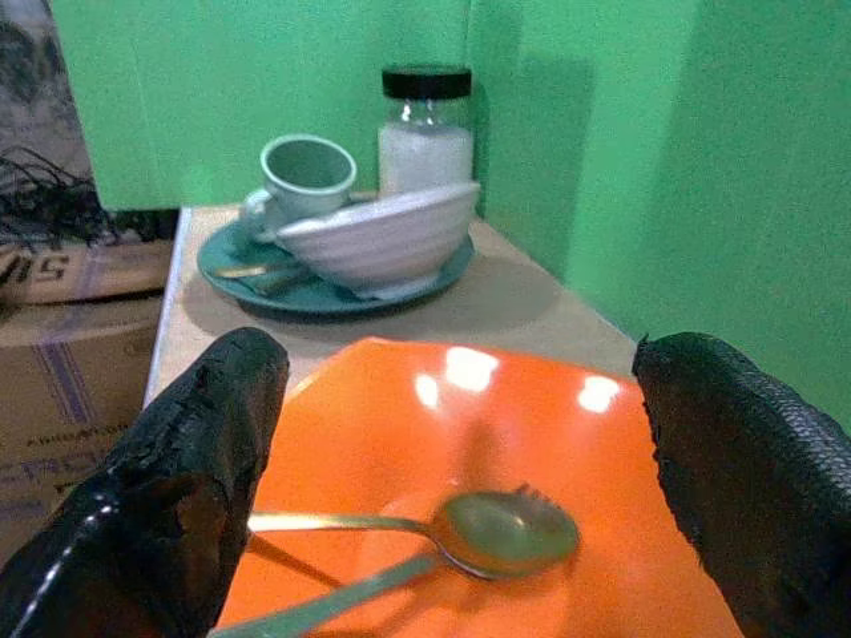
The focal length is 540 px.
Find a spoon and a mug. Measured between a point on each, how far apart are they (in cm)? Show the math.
Spoon: at (497, 534), depth: about 20.9 cm
Mug: at (309, 172), depth: about 46.7 cm
Gap across the image: about 24.6 cm
Depth gap = 46.7 - 20.9 = 25.8 cm
Straight-line distance = sqrt(gap across the image^2 + depth gap^2) = sqrt(24.6^2 + 25.8^2) = 35.6 cm
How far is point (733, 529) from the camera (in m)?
0.072
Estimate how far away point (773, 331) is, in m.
0.260
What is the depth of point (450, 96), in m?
0.500
